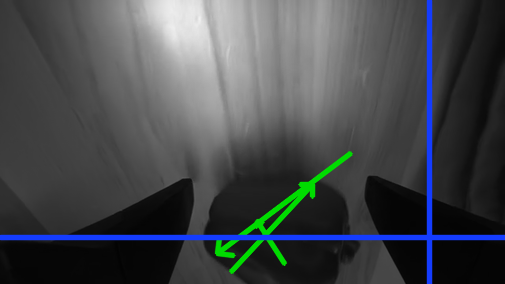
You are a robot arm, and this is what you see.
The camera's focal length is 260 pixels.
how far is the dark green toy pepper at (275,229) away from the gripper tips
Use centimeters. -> About 2.2 centimetres.
